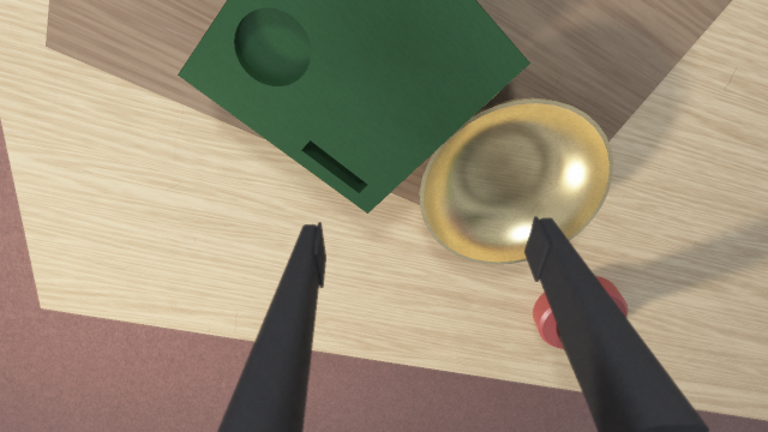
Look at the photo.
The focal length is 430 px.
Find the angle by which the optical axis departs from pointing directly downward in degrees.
35
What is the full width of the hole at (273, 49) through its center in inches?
1.7
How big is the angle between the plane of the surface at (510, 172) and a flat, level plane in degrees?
0
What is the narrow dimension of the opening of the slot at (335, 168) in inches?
0.4
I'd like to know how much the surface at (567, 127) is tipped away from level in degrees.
44
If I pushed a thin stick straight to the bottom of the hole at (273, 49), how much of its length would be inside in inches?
0.4
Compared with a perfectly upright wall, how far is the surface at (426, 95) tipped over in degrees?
90
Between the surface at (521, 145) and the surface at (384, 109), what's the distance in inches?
5.1
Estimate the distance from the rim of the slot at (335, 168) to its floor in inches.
0.5
